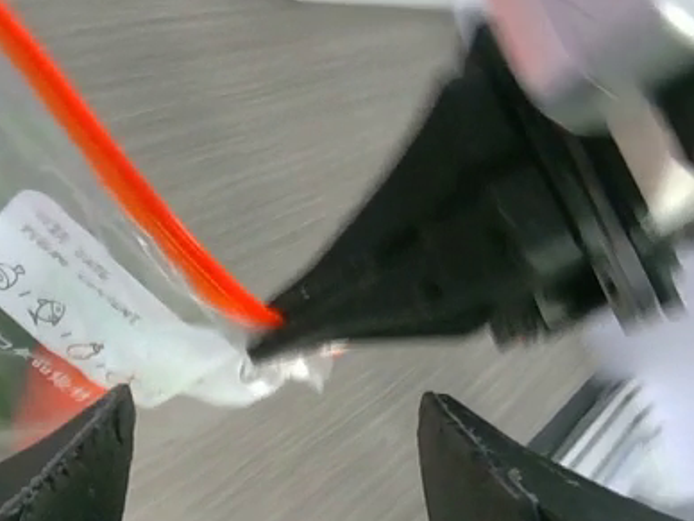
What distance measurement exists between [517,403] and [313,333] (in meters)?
0.54

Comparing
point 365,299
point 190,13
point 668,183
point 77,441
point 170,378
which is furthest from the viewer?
point 190,13

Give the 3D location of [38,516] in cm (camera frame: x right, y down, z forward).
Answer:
(-3.8, 3.2, 8.3)

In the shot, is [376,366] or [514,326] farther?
[376,366]

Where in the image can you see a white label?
(74,305)

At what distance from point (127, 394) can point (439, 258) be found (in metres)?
0.08

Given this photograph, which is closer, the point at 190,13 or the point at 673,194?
the point at 673,194

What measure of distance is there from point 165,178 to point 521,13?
0.41 metres

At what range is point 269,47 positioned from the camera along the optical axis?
0.60 m

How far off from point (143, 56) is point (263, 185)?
0.13 m

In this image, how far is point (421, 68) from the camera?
0.74 meters

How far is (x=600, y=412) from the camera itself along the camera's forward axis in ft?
2.67

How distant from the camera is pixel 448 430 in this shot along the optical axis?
0.398ft

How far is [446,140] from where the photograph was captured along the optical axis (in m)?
0.17

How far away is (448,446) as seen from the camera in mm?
121

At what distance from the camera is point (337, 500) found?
0.52 metres

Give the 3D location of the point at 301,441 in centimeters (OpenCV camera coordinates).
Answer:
(-3.4, 13.3, 50.8)

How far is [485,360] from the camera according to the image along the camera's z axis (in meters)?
0.69
